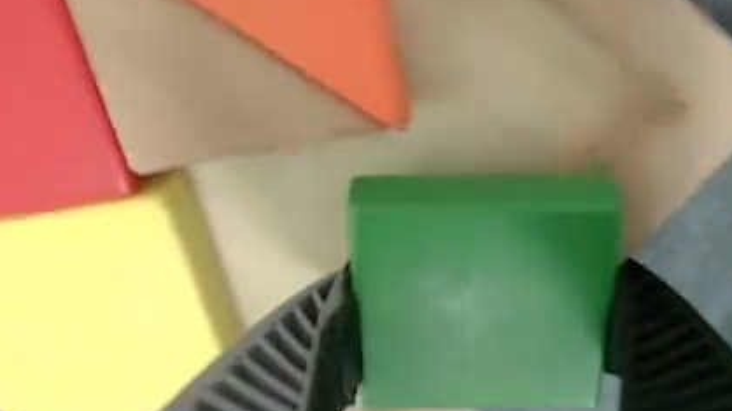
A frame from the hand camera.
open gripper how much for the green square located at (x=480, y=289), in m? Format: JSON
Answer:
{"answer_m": 0.037}
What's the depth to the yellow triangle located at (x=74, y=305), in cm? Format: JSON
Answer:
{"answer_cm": 12.3}
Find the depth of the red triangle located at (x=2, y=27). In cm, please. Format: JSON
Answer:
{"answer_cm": 10.2}
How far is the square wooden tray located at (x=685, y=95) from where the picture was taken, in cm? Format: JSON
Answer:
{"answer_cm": 11.1}
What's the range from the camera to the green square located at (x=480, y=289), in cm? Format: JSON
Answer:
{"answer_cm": 11.3}
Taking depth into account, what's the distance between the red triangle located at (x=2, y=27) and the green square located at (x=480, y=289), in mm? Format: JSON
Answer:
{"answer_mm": 71}
